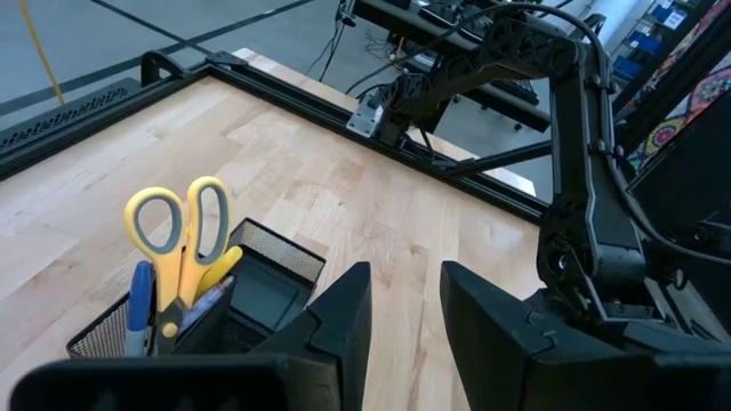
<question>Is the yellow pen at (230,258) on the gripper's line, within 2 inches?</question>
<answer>no</answer>
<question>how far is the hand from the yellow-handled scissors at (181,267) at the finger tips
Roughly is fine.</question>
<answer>about 9 inches</answer>
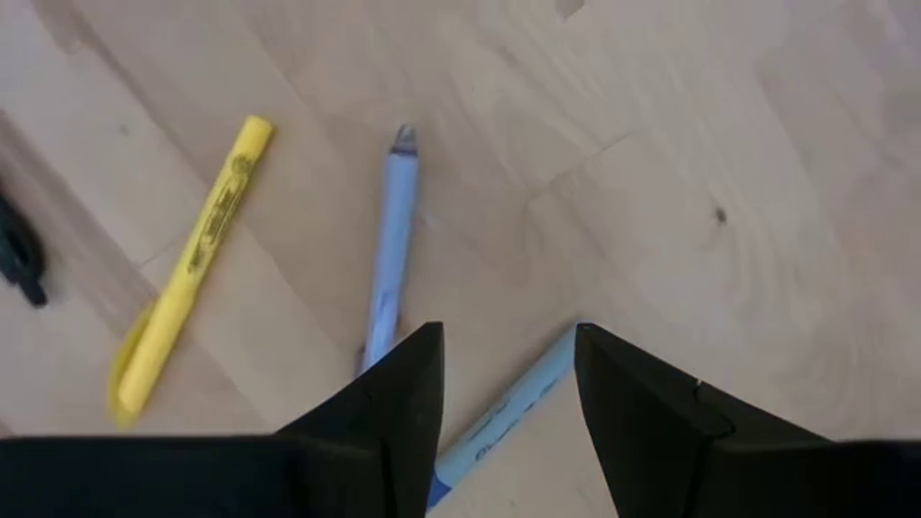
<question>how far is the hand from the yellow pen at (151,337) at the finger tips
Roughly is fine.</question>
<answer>about 6 inches</answer>
